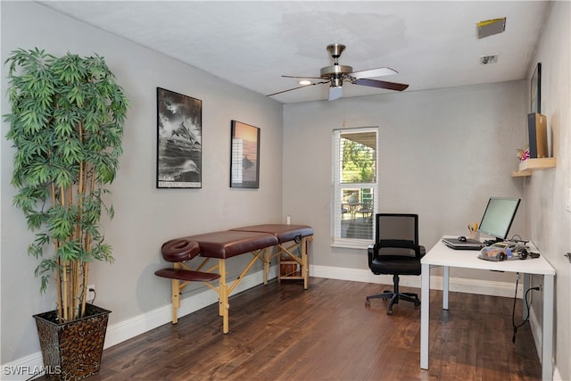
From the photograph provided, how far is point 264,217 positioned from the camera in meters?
5.29

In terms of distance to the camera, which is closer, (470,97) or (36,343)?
(36,343)

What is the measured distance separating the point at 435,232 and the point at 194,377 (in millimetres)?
3441

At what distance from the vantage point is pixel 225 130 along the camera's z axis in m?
4.43

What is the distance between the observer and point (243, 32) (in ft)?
10.1

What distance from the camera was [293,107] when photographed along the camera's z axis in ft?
18.7

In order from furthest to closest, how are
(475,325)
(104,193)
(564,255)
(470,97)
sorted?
(470,97) > (475,325) > (104,193) > (564,255)

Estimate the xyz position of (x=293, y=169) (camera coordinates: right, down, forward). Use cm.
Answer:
(12, -31, 570)

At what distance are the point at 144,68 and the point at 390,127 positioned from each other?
3113 millimetres

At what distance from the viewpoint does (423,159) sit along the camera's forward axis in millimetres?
4922

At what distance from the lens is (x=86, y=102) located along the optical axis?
8.30 ft

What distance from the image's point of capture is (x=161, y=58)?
3574 mm

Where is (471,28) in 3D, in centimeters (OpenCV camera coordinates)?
(143, -124, 299)

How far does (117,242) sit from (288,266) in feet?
8.48

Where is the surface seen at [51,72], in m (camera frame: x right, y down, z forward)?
(-1.43, -0.72, 2.38)

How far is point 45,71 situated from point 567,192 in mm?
3012

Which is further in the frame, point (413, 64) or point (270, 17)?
point (413, 64)

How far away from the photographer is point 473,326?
11.6 ft

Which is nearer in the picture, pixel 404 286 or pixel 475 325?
pixel 475 325

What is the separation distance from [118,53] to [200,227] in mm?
1815

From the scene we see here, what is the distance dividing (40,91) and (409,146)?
13.3 ft

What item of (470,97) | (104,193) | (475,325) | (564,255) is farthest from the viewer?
(470,97)

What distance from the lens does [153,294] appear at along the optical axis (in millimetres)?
3482
